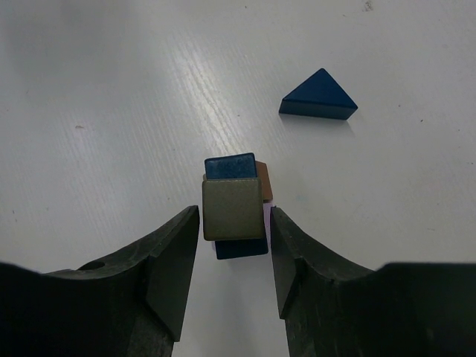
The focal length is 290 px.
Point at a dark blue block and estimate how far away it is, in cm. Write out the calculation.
Location: (236, 166)
Edges: (205, 168), (255, 165)
Apparent size = √((255 - 205)² + (168 - 165)²) = 50 px
Real size ≈ 2.9 cm
Depth = focal length · real size / apparent size = 290 · 2.9 / 50 = 16.8 cm
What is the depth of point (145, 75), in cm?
25.1
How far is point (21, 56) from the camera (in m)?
0.256
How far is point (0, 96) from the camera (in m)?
0.252
